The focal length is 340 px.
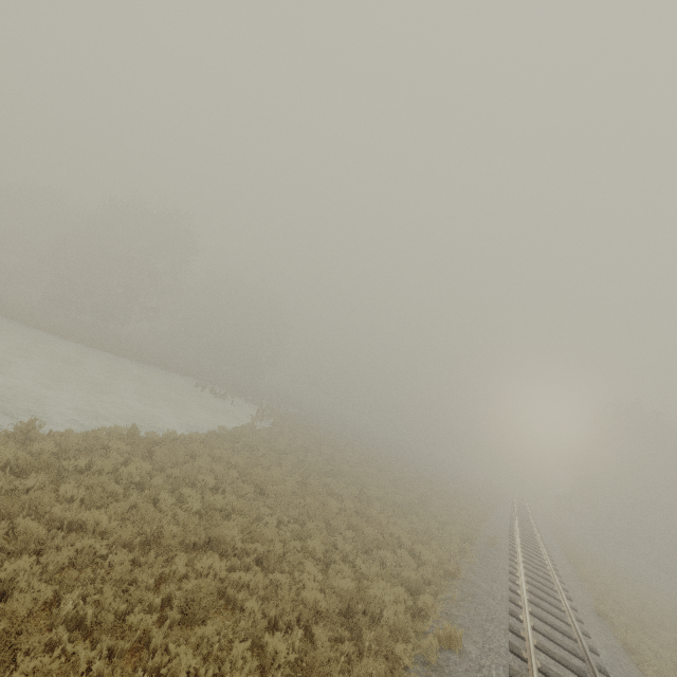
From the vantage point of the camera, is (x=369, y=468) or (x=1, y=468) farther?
(x=369, y=468)

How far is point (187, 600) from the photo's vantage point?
592cm

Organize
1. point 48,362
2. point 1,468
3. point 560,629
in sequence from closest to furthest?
point 1,468
point 560,629
point 48,362

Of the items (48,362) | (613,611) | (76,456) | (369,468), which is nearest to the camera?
(76,456)

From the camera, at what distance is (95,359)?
89.1ft

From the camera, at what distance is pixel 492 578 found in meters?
13.3

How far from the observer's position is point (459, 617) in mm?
9250

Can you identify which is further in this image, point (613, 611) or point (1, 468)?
point (613, 611)

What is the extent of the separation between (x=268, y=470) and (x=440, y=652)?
996 cm

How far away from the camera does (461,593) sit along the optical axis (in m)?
10.8

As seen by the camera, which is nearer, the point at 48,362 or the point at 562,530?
the point at 48,362

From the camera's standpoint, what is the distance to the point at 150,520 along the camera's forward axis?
25.5ft

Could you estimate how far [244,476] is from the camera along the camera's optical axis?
14109mm

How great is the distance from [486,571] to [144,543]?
1308cm

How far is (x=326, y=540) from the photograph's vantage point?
1092 centimetres

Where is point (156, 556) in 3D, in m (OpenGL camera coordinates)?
(-3.58, -4.29, -6.65)

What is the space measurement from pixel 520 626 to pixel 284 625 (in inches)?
303
